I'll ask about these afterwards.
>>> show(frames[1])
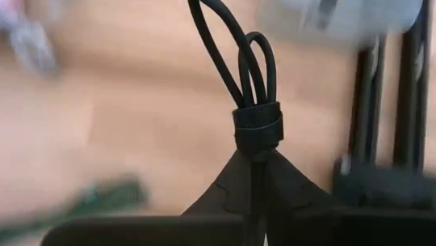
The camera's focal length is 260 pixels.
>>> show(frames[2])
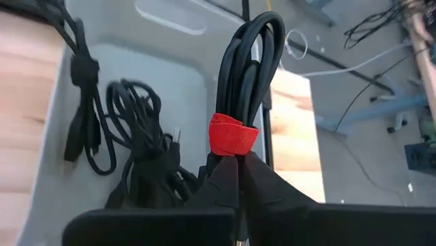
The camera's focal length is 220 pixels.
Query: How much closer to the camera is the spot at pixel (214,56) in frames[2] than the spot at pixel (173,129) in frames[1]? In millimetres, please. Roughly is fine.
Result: 48mm
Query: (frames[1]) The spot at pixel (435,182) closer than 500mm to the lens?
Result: Yes
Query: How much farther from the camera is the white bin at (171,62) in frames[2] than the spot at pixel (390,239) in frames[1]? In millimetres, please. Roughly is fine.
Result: 199mm
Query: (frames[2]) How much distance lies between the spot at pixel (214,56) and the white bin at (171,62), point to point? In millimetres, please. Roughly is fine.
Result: 48mm
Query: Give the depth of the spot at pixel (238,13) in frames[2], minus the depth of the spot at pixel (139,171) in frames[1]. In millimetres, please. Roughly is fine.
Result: 1318mm
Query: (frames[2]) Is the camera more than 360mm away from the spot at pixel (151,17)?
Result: No
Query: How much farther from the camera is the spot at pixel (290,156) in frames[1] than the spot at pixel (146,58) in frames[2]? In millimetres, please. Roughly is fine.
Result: 51mm
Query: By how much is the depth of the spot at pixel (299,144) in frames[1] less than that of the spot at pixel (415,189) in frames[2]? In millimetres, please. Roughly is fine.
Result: 1906mm
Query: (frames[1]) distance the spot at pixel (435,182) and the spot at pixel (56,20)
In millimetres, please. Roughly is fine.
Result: 424mm
